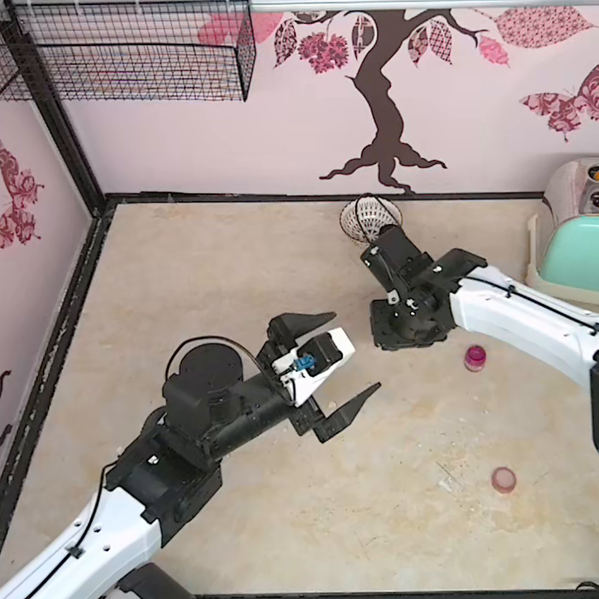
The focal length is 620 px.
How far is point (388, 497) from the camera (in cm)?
86.4
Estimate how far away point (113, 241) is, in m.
1.184
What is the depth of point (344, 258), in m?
1.137
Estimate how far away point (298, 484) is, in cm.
87.3
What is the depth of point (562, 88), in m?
1.106
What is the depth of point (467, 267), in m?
0.680
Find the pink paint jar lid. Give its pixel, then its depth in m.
(504, 479), 0.876 m
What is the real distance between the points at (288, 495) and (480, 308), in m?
0.437
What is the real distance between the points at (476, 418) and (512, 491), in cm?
11.4
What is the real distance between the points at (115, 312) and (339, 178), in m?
0.488
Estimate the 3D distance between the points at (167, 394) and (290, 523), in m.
0.392
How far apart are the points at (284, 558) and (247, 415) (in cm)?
31.9
